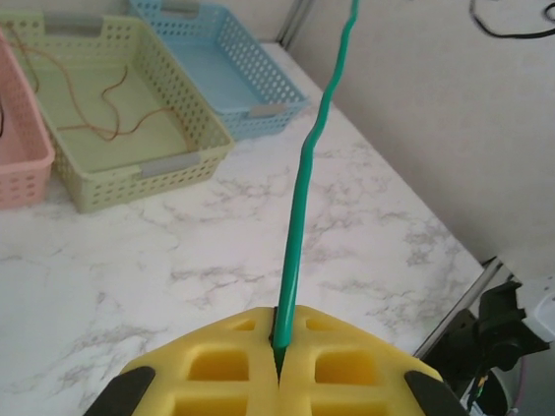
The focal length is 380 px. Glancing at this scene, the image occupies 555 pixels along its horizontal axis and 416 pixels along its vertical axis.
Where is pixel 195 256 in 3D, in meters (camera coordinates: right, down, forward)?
(-0.105, 0.062, 0.490)

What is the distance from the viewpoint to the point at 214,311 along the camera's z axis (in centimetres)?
45.7

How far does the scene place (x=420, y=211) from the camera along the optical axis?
2.559 ft

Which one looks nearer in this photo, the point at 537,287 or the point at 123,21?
the point at 537,287

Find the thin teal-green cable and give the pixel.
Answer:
(301, 200)

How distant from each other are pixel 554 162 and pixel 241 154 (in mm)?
560

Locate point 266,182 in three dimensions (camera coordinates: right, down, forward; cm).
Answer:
(-1.9, -4.2, 63.1)

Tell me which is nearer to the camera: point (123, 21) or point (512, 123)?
point (123, 21)

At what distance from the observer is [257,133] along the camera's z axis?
26.57 inches

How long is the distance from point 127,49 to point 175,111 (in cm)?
14.4

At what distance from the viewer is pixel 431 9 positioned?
75.3 cm

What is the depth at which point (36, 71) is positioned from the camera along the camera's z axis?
552mm

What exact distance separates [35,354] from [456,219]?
0.795 meters

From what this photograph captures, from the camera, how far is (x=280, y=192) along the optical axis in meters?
0.633

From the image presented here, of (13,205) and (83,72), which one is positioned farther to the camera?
(83,72)

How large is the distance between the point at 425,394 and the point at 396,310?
1.864ft

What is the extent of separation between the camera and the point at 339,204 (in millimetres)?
680

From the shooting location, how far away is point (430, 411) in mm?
54
